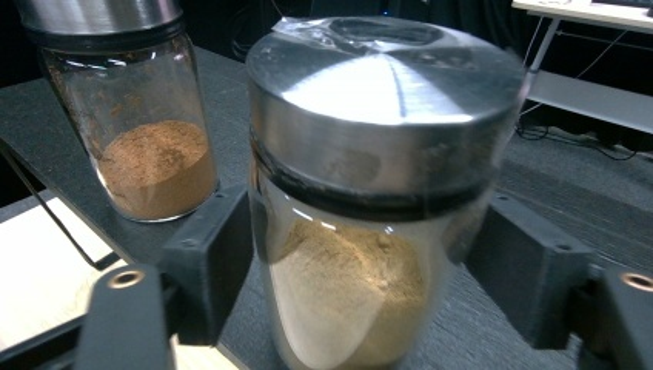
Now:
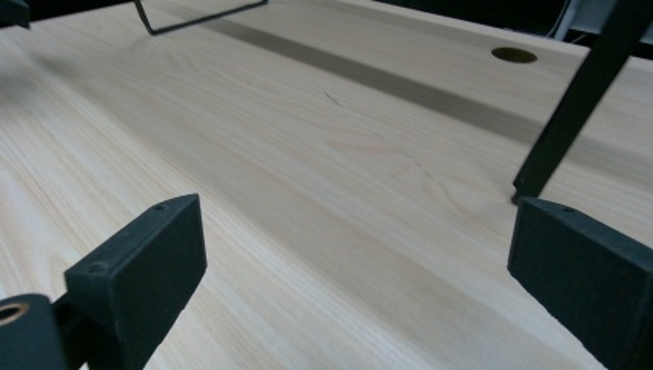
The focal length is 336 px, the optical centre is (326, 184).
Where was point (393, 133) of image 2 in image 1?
out of view
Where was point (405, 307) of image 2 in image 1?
out of view
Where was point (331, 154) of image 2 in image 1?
out of view
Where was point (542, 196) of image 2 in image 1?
out of view
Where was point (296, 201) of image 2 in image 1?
out of view
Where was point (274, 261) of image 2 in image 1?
out of view
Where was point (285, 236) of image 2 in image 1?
out of view
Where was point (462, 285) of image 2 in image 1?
out of view
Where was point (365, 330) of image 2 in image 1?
out of view
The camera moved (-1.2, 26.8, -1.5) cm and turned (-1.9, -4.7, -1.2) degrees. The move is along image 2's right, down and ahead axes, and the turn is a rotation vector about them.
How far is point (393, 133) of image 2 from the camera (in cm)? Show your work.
Match in image 1: out of view, so can't triangulate
Depth by eye ≈ 15.8 cm
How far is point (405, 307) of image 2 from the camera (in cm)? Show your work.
Match in image 1: out of view, so can't triangulate
Depth by eye ≈ 9.3 cm
